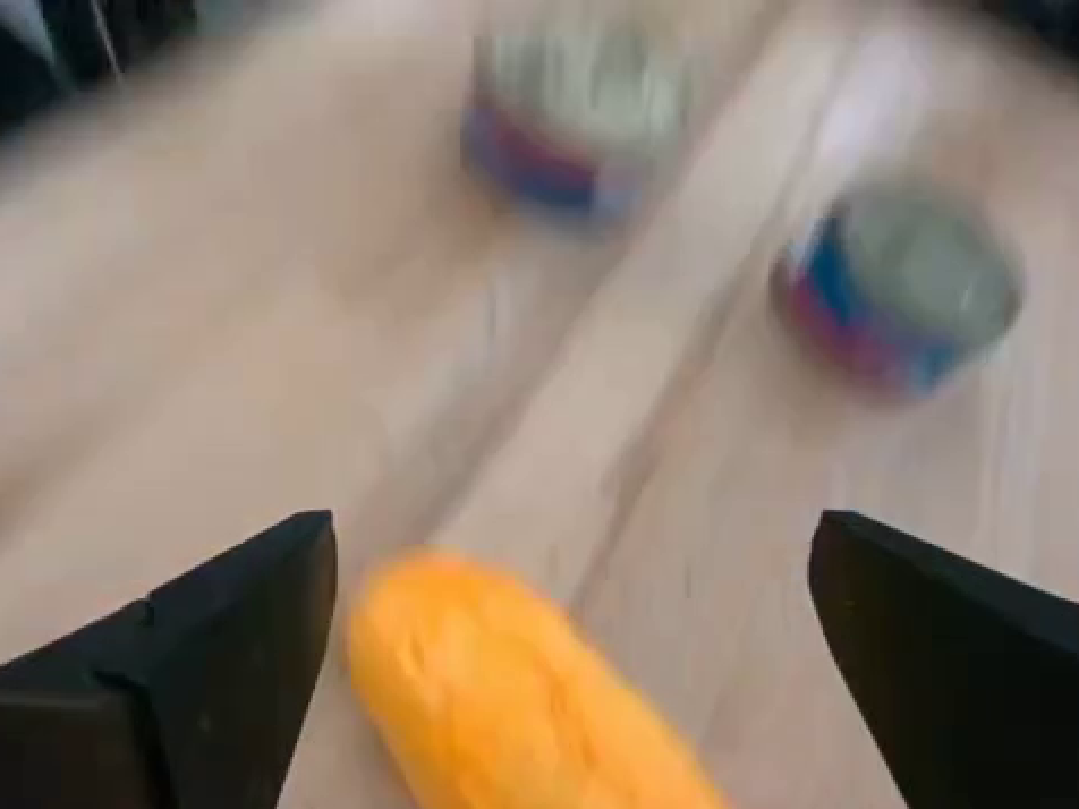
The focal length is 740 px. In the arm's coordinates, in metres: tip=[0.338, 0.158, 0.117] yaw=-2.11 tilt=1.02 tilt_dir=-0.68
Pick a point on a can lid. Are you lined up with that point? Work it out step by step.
Can lid: pixel (932, 270)
Going straight down, the gripper lands at: (473, 685)
Offset right in the picture ≈ 0.169 m
Offset up in the picture ≈ 0.157 m
Picture right, in the arm's axes = (cos(yaw), sin(yaw)) = (cos(-2.11), sin(-2.11)) = (-0.513, -0.858)
Picture up, in the arm's axes = (-sin(yaw), cos(yaw)) = (0.858, -0.513)
Move = offset right × picture right + offset up × picture up = 0.169 × (-0.513, -0.858) + 0.157 × (0.858, -0.513) = (0.048, -0.226) m
New position = tip + move = (0.338, 0.158) + (0.048, -0.226) = (0.386, -0.068) m
Length of the move = √(0.048² + (-0.226)²) = 0.231 m
Lined up (within 0.02 m)? 0.231 ≥ 0.02, so no
